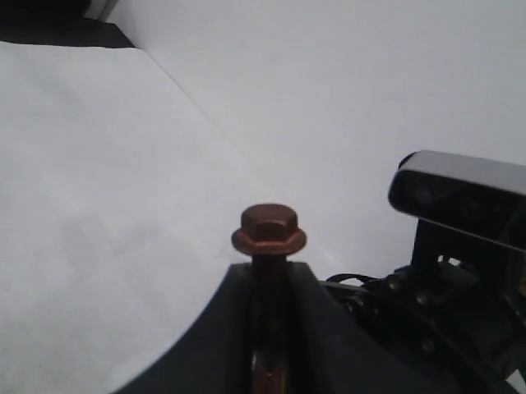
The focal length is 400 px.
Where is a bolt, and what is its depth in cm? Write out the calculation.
Position in the image: (269, 231)
Endpoints: (237, 229), (301, 229)
Span in pixels = 301 − 237 = 64 px
True span ≈ 1.8 cm
Depth = focal length × true span / span in pixels = 400 × 1.8 / 64 = 11.2 cm
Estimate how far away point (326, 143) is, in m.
0.638
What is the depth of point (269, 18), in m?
0.613
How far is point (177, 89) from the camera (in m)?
0.741
